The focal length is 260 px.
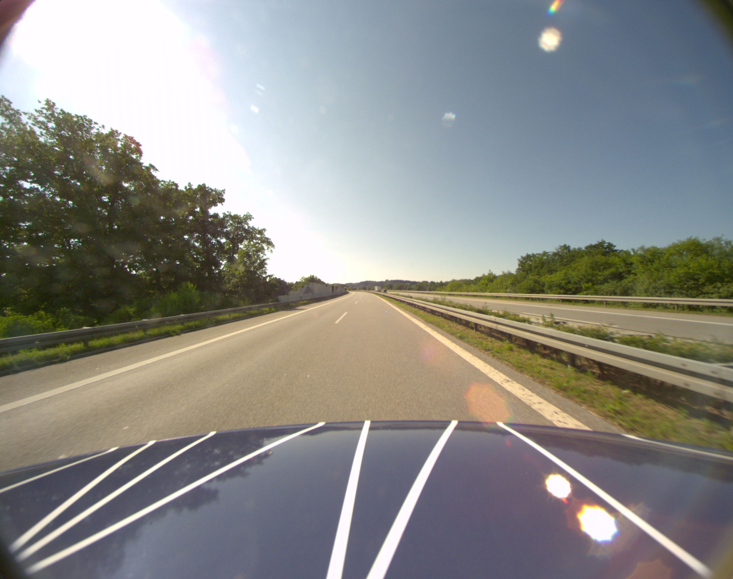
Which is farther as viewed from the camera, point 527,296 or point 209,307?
point 527,296

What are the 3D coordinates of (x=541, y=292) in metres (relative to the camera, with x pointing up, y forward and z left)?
(-0.04, 29.14, -19.70)

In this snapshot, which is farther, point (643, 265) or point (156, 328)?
point (643, 265)

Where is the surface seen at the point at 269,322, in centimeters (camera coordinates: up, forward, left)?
(-169, 1439, 549)

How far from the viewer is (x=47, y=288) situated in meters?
21.8

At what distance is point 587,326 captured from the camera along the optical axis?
11.0 m

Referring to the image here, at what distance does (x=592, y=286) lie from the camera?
894 inches

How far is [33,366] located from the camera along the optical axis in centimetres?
593

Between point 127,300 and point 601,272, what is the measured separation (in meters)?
49.6

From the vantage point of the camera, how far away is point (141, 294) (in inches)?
1242

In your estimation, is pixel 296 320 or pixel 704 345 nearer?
pixel 704 345

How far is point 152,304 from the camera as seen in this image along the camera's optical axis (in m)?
17.1

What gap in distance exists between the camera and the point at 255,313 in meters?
18.3

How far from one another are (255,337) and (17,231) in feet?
107

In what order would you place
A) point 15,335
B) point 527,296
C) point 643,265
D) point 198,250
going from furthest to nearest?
point 198,250 → point 527,296 → point 643,265 → point 15,335

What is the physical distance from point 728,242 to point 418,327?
2071cm

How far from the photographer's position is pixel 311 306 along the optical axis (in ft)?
95.2

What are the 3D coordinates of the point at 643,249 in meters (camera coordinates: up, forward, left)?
(3.29, 19.59, -20.97)

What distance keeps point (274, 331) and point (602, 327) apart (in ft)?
45.1

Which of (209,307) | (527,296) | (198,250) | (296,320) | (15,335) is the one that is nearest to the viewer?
(15,335)

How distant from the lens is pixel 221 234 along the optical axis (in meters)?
46.5

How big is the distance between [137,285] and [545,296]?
41.0 m

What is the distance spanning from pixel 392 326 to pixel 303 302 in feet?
72.1
